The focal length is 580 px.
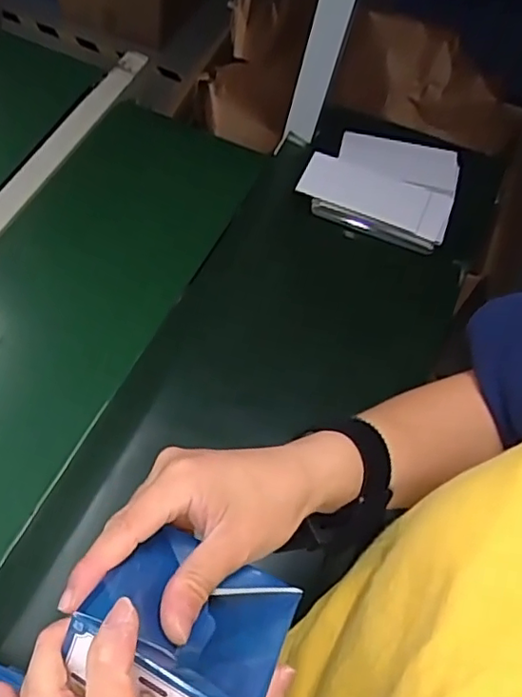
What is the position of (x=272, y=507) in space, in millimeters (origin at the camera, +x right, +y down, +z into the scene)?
(3, 79, 275)

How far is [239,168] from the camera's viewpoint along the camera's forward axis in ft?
2.769

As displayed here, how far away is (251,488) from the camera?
0.891 ft

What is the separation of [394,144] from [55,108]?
48.2 centimetres

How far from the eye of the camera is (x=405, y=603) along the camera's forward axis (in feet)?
0.839

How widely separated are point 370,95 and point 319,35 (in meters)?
0.206

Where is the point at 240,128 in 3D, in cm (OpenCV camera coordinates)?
(-4.9, -33.6, 98.9)

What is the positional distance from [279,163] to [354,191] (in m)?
0.146

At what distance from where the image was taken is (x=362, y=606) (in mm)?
285

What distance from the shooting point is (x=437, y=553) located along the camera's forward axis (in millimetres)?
249

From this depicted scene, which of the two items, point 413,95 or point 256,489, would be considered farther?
point 413,95

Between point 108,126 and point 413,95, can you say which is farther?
point 413,95

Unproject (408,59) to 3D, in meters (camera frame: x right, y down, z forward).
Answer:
(0.229, -0.475, 1.141)

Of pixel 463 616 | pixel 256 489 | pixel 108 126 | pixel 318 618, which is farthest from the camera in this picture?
pixel 108 126

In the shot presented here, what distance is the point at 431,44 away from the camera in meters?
1.157

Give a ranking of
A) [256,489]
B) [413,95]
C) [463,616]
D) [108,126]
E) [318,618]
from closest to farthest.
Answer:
[463,616] < [256,489] < [318,618] < [108,126] < [413,95]

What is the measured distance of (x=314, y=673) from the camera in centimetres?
32.4

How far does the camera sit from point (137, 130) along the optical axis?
0.785 metres

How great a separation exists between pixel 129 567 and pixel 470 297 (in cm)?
95.3

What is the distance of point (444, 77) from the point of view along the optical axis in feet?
3.575

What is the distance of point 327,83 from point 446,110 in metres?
0.226

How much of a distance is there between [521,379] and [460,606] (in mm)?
155

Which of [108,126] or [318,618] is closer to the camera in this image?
[318,618]
